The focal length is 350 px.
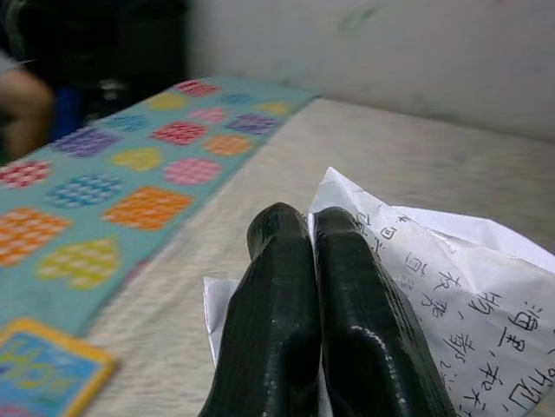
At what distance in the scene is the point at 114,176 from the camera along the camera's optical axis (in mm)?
796

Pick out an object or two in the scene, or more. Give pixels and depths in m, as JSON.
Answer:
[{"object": "colourful book", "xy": [40, 373], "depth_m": 0.420}, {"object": "crumpled white paper", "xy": [451, 269], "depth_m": 0.082}]

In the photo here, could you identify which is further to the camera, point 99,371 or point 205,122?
point 205,122

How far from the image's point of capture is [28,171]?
78.2 centimetres

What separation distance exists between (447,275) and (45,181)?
0.86m

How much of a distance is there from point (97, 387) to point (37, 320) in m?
0.15

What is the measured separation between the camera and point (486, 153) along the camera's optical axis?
1.02 metres

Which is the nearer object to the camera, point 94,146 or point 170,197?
point 170,197

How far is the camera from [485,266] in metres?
0.08

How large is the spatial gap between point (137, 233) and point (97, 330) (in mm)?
203

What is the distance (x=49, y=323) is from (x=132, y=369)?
5.52 inches

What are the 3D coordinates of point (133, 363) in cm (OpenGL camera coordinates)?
(-17.6, -19.3, -44.5)

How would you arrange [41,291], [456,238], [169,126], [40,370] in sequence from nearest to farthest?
[456,238] < [40,370] < [41,291] < [169,126]

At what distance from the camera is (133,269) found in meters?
0.57

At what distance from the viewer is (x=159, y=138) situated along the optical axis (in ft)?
3.13

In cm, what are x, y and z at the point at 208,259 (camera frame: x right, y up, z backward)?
(-11.3, -8.6, -60.0)

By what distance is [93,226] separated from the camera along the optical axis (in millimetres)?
654

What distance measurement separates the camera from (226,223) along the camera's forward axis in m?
0.68
